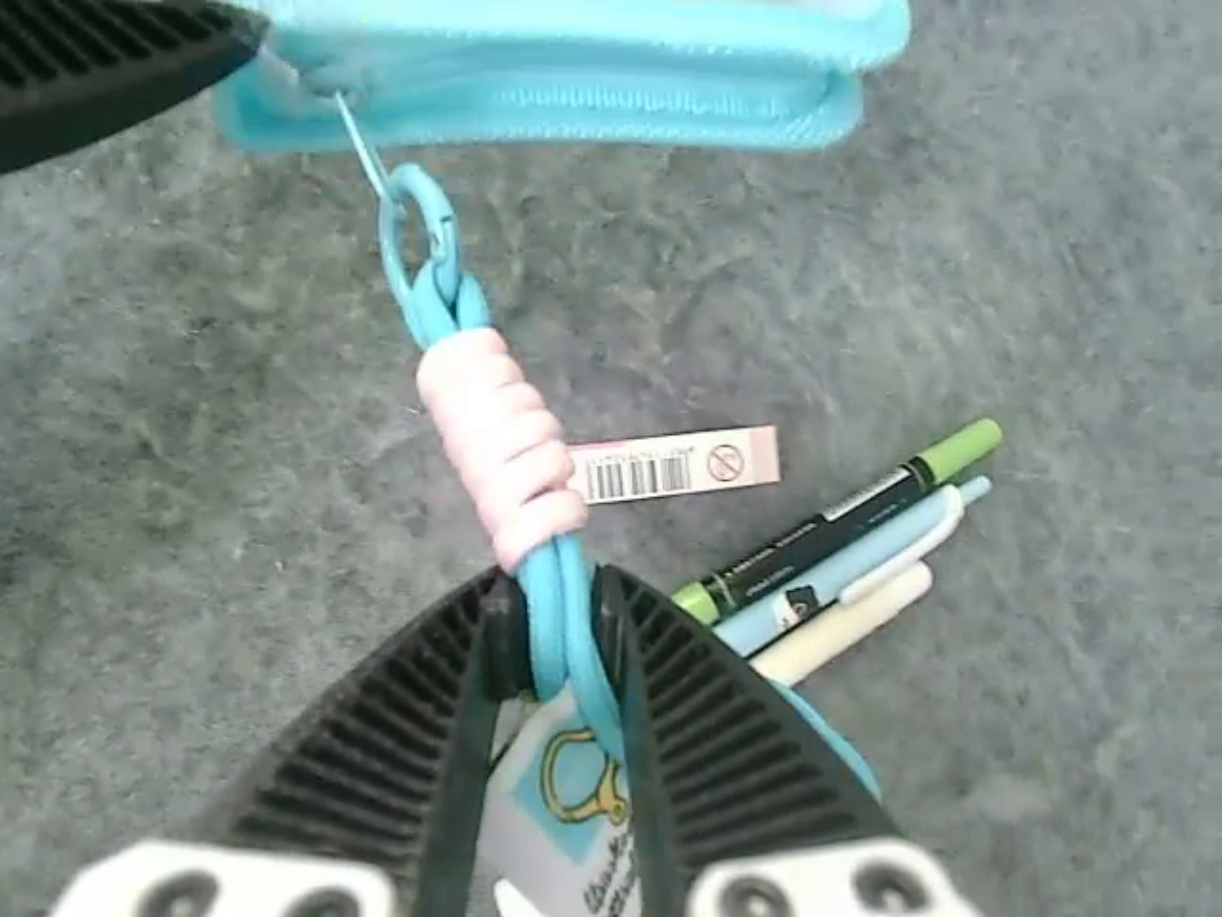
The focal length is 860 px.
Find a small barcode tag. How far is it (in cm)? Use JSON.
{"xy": [669, 467], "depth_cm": 23.5}
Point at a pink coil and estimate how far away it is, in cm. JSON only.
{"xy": [499, 449], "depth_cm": 12.5}
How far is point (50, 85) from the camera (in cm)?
12.2
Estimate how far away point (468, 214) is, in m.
0.24
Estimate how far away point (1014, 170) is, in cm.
26.9
